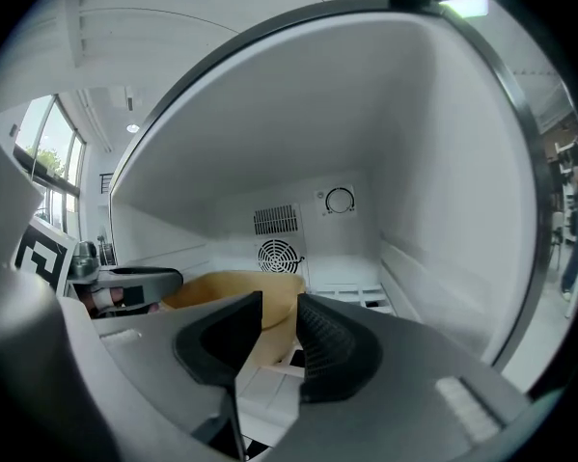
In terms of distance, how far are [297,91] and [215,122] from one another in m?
0.055

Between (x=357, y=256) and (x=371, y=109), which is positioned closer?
(x=371, y=109)

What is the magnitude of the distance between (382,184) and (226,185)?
22.1cm

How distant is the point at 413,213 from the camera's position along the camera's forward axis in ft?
0.294

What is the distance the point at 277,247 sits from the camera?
26.2 centimetres

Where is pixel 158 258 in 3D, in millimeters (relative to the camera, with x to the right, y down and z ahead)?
(-233, 51, 207)

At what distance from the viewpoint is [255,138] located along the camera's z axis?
0.342ft

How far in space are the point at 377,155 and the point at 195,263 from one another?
0.372 metres

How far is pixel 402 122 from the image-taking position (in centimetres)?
6.9

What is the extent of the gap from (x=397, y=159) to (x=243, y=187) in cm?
22.2

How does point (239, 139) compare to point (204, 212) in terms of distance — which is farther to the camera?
point (204, 212)

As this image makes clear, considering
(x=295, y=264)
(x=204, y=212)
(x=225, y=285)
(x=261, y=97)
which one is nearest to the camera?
(x=261, y=97)

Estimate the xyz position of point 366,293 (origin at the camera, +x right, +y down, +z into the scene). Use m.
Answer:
(0.117, 0.096, 0.199)

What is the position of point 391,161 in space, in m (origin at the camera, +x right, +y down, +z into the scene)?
(0.094, -0.062, 0.110)

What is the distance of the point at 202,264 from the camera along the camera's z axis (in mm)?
299

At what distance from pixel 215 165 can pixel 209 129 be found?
0.063 meters

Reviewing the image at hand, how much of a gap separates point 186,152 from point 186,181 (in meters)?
0.078

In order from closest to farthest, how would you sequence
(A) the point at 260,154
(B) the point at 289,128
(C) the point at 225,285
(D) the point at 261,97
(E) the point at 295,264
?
(D) the point at 261,97 → (B) the point at 289,128 → (A) the point at 260,154 → (C) the point at 225,285 → (E) the point at 295,264

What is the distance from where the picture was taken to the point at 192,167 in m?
0.128

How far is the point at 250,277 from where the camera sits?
163 millimetres

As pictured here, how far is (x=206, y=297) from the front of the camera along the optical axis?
16.3 centimetres

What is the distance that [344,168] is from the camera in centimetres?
19.9

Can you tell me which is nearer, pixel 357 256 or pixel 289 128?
pixel 289 128
